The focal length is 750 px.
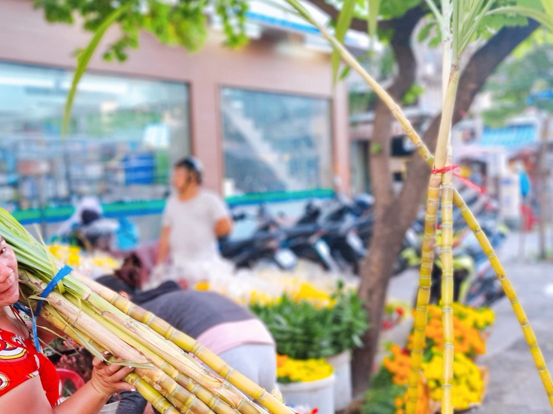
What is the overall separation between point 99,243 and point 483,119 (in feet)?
39.3

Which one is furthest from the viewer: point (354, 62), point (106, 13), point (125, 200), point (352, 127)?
point (352, 127)

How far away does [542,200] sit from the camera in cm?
1189

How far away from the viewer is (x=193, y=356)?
1917mm

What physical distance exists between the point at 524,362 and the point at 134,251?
3.26 metres

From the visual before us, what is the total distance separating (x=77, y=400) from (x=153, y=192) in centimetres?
874

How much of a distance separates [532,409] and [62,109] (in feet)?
20.7

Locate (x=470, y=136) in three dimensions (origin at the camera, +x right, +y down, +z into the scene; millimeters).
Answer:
(6153, -2205, 25193)

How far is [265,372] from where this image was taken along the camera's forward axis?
2.74m

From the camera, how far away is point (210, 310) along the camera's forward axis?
2.76m

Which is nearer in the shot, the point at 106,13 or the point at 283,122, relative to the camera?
the point at 106,13

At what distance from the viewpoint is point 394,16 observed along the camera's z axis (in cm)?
475

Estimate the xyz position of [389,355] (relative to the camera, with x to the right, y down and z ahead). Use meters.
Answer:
(0.74, 0.99, 5.03)

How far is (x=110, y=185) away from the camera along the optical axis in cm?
959

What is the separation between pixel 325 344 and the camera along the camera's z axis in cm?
455

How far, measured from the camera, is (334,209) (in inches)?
387

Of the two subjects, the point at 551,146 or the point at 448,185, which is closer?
the point at 448,185

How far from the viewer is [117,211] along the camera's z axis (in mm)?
9333

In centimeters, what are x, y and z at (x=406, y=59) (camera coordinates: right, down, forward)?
(92, -105, 561)

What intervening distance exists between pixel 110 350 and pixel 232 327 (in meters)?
0.96

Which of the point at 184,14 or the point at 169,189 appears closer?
the point at 184,14

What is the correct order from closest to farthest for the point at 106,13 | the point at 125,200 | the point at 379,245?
1. the point at 379,245
2. the point at 106,13
3. the point at 125,200

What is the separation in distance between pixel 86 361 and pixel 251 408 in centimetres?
121
